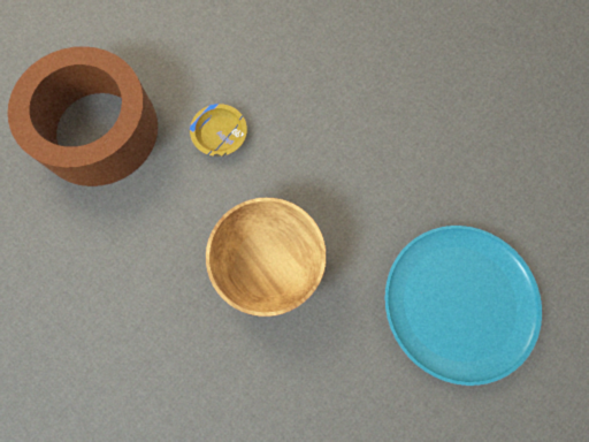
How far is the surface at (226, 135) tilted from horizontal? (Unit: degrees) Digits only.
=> 0
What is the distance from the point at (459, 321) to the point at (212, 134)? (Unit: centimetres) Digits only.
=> 27.6
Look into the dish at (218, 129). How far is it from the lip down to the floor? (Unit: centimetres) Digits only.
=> 0.7
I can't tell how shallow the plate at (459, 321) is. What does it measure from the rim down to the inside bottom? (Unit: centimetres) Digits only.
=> 0.7
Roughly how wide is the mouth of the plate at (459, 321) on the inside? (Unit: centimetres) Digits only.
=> 12.8
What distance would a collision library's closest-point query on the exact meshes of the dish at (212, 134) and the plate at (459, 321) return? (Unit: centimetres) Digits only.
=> 17.1
